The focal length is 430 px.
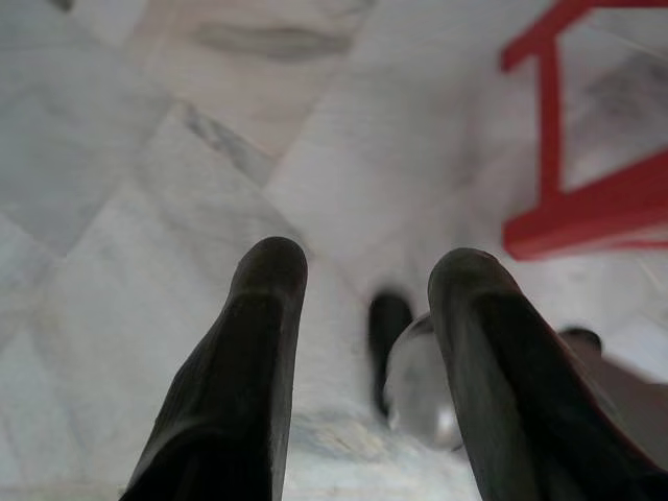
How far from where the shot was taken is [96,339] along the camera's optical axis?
0.665 m

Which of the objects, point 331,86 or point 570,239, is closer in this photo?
point 570,239

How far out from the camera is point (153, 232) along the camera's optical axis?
2.197ft

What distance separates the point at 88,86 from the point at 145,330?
1.446ft

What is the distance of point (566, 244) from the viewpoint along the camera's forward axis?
50.8cm

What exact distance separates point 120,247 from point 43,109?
32.0cm

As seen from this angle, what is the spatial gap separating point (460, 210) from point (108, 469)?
682mm

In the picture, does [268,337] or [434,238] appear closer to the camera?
[268,337]

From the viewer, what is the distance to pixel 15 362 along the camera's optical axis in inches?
26.39

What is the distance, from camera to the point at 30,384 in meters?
0.667

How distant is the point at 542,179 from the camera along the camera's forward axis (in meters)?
0.543

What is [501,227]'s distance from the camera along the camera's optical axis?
644 mm

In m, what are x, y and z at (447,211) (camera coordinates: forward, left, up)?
(0.649, -0.170, 0.055)

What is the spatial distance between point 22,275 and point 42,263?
3.7cm

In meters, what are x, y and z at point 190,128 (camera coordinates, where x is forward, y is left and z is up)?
(0.675, 0.234, 0.189)

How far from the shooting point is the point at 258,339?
6.5cm

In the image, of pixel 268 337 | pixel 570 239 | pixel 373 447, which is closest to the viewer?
pixel 268 337

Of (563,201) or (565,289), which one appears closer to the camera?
(563,201)

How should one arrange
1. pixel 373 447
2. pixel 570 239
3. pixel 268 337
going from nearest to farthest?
pixel 268 337 < pixel 570 239 < pixel 373 447

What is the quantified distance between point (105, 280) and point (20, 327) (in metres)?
0.159

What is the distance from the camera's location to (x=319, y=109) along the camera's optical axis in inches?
26.21

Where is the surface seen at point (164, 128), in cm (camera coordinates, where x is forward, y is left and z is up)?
(68.1, 27.8, 19.1)

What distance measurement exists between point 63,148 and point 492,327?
0.830 m
